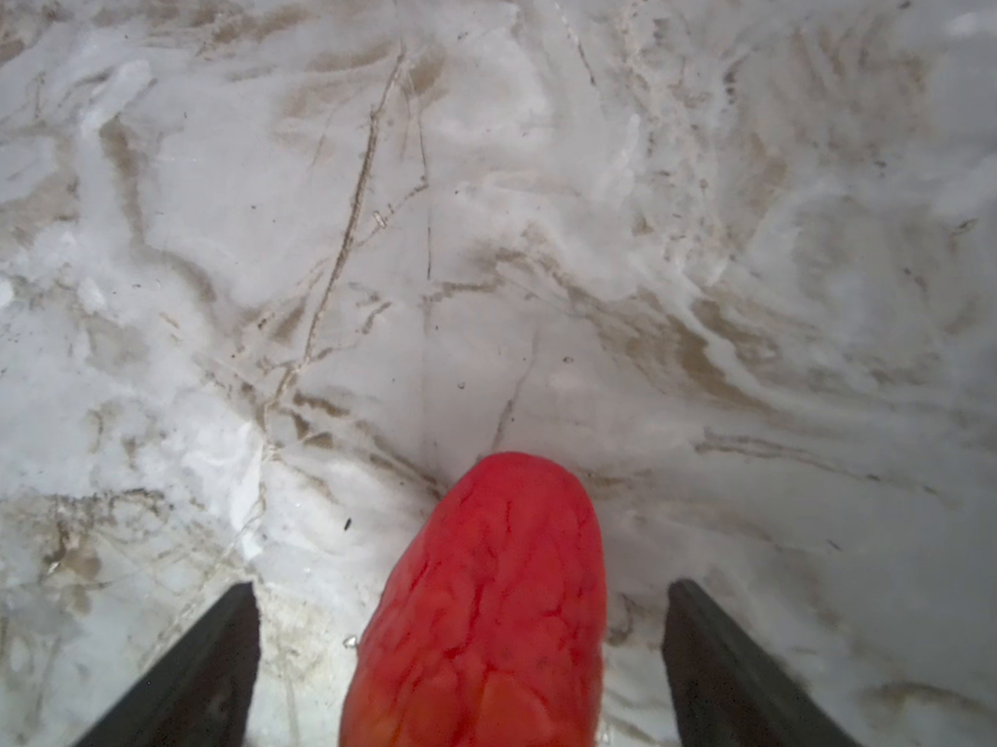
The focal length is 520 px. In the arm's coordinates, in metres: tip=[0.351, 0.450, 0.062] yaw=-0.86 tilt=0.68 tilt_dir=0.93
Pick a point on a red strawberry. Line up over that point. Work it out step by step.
Red strawberry: at (479, 624)
Where the gripper would land: (459, 609)
Gap right in the image ≈ 0.004 m
Gap up in the image ≈ -0.002 m
Image right, in the arm's axes = (cos(yaw), sin(yaw)) = (cos(-0.86), sin(-0.86)) = (0.652, -0.758)
Image up, in the arm's axes = (-sin(yaw), cos(yaw)) = (0.758, 0.652)
Move = gap right * image right + gap up * image up = 0.004 * (0.652, -0.758) + (-0.002) * (0.758, 0.652) = (0.001, -0.004) m
Goal = tip + move = (0.351, 0.450) + (0.001, -0.004) = (0.352, 0.446) m
Distance to move = sqrt(0.001^2 + (-0.004)^2) = 0.004 m
Lined up before the move (within 0.02 m)? 0.004 < 0.02, so yes
